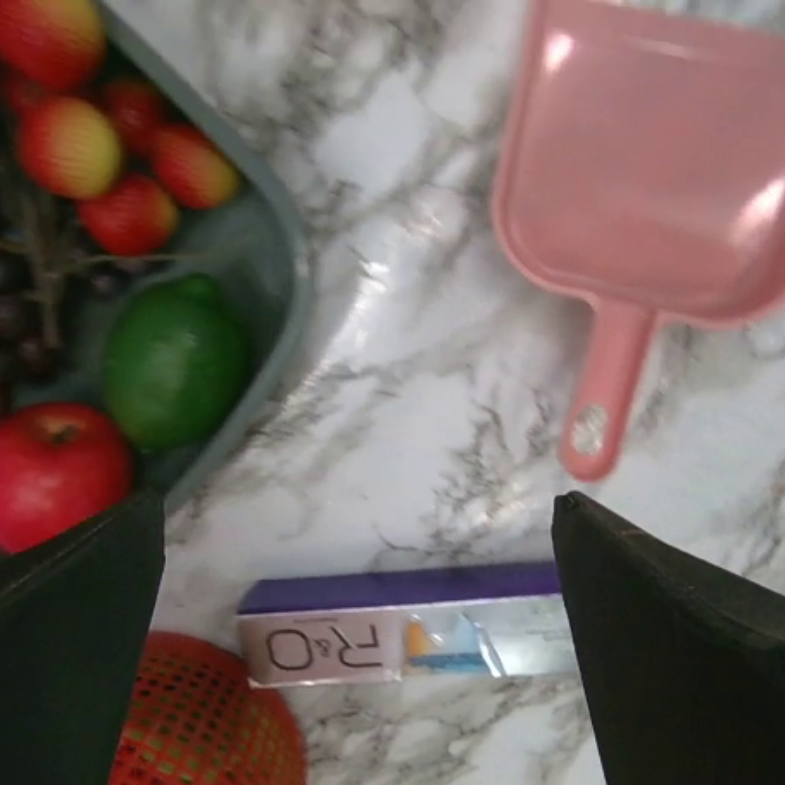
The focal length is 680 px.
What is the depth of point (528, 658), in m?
0.341
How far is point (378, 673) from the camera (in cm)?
35.6
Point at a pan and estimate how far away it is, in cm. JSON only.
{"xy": [677, 150], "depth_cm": 30.1}
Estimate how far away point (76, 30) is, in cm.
24.2
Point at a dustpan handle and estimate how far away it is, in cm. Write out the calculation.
Position in the image: (621, 332)
Edges: (583, 478), (628, 306)
Span in pixels = √((628 − 583)² + (478 − 306)²) = 178 px
Actual span ≈ 8.0 cm
Depth = focal length × actual span ÷ span in pixels = 680 × 8.0 ÷ 178 = 30.6 cm
